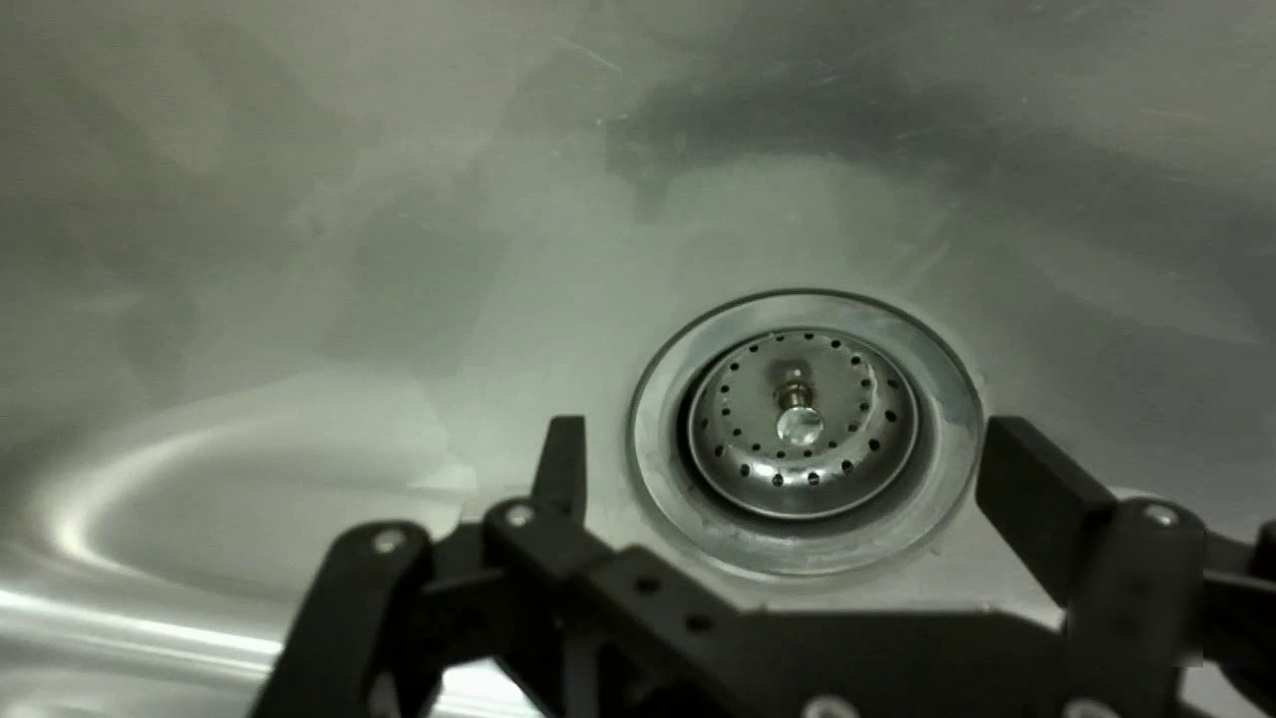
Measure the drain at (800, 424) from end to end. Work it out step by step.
Actual size ≈ 7.7 cm
Edges: (687, 440), (915, 408)
Size in pixels = √((915 − 687)² + (440 − 408)²) = 230 px
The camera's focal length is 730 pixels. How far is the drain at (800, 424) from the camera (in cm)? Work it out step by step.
Distance from the camera = focal length × actual size / size in pixels = 730 × 7.7 / 230 = 24.4 cm
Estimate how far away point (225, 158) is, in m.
0.216
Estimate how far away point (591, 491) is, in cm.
26.3
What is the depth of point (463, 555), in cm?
11.3
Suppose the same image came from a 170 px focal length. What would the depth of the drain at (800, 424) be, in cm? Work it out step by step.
Distance from the camera = focal length × actual size / size in pixels = 170 × 7.7 / 230 = 5.7 cm
